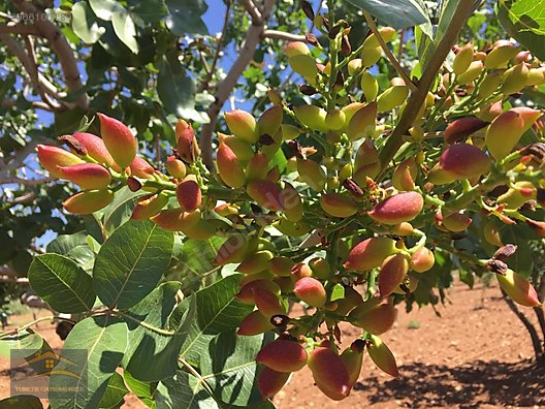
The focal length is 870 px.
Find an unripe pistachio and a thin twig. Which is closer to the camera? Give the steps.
Unripe pistachio: at (397, 209), depth ≈ 32.9 cm
Thin twig: at (389, 53), depth ≈ 37.6 cm
Depths: 32.9 < 37.6
Closer to the camera: unripe pistachio
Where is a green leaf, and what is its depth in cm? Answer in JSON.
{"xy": [152, 342], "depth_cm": 38.0}
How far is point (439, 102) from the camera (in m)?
0.404
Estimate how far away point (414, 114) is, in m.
0.374
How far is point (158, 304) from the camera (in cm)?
39.8
